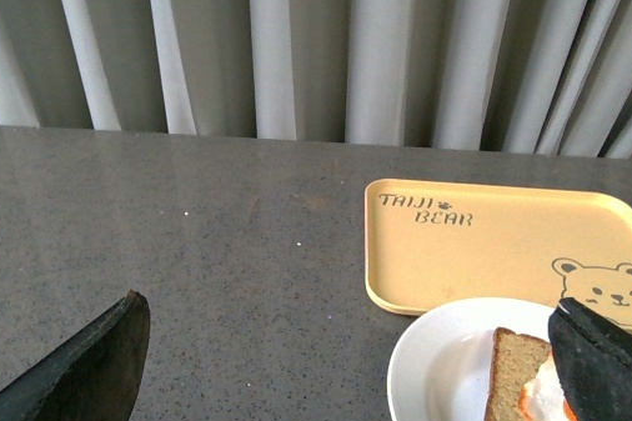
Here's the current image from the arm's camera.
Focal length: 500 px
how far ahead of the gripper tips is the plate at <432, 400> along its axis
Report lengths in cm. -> 15.5
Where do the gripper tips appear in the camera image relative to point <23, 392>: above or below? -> above
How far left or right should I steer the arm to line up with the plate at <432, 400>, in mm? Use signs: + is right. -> +84
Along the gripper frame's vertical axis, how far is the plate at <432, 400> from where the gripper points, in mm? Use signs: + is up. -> -222
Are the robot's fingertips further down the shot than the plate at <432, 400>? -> no
